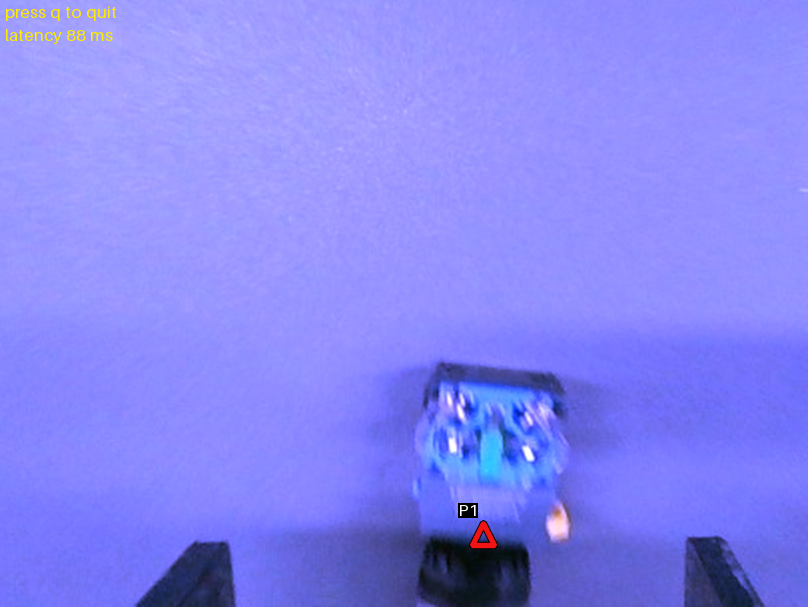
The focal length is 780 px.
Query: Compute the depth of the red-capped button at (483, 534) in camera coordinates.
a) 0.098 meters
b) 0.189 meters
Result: b)
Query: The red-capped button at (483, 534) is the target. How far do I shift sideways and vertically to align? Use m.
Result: right 0.004 meters, then up 0.002 meters
